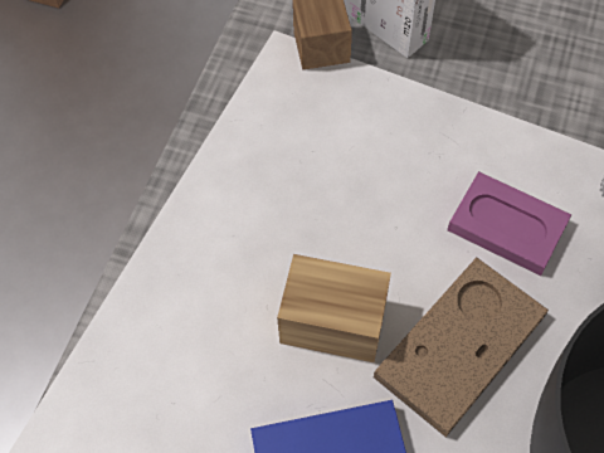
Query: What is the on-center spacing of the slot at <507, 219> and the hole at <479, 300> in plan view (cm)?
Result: 6.0
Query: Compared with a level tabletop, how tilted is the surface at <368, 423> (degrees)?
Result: 0
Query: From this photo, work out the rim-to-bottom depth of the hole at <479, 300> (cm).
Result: 0.5
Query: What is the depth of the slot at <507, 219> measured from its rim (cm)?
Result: 0.4
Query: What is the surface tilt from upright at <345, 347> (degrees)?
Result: 0
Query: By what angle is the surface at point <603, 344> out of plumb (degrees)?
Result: 6
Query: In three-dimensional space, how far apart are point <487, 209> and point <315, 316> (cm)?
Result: 14.3
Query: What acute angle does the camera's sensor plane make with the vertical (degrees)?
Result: 62
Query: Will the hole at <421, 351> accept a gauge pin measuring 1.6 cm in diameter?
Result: Nope
